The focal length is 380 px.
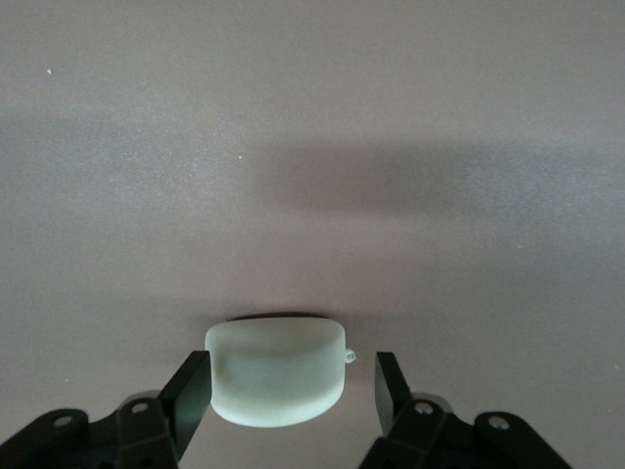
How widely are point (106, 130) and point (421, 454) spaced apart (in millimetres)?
170

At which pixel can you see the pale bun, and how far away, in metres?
[279,371], 0.146 metres

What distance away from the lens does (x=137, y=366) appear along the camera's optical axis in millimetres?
184

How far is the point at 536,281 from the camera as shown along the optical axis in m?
0.178

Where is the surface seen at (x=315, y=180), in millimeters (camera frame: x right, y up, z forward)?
(0, 26, 169)

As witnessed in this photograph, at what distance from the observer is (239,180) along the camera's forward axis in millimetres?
169

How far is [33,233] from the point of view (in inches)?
6.78

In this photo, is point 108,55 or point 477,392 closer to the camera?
point 108,55

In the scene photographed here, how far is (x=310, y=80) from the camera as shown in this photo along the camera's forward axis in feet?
0.529

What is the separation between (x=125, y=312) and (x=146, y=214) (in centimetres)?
4.9

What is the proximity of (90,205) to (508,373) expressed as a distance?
0.215 m

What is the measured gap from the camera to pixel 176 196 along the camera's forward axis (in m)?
0.170

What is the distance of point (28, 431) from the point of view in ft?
0.324

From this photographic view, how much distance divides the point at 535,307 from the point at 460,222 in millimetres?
57

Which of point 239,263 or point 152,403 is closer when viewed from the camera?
point 152,403

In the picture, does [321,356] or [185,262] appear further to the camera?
[185,262]

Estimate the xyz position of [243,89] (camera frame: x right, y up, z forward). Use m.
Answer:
(-0.031, 0.064, 0.162)

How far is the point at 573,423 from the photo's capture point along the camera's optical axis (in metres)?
0.192
